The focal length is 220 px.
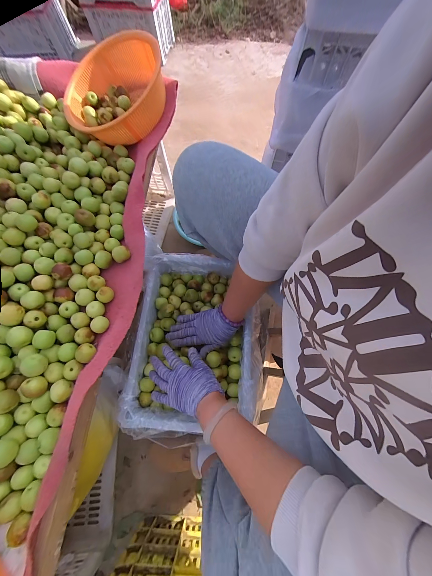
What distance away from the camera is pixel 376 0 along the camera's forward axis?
39.8cm

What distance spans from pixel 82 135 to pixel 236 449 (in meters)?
0.699

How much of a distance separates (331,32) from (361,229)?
0.547 m

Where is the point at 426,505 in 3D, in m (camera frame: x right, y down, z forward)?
(0.131, 0.135, 0.135)

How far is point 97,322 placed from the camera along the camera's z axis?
1.290 feet

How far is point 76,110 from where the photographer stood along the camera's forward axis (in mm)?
524

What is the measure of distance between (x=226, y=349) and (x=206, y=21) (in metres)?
1.619

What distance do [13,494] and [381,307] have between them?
52.3cm

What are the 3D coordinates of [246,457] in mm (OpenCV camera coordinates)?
(39, 217, 278)

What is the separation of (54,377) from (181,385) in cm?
21.2

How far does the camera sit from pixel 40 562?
0.289m

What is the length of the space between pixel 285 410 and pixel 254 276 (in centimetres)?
23.5

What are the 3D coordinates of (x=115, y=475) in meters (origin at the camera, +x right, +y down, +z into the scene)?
(-0.286, 0.532, 0.619)

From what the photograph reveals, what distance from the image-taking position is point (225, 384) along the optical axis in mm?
530

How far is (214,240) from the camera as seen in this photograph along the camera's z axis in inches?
17.24

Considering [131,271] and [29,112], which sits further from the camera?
[29,112]

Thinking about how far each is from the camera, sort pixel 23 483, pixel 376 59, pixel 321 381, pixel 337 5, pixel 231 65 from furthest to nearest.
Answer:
pixel 231 65 → pixel 337 5 → pixel 23 483 → pixel 321 381 → pixel 376 59

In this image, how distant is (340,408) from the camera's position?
208 millimetres

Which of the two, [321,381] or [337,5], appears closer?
[321,381]

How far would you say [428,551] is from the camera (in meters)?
0.138

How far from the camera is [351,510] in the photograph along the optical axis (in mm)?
188

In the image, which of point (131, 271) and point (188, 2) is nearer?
point (131, 271)

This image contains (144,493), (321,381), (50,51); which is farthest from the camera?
(50,51)
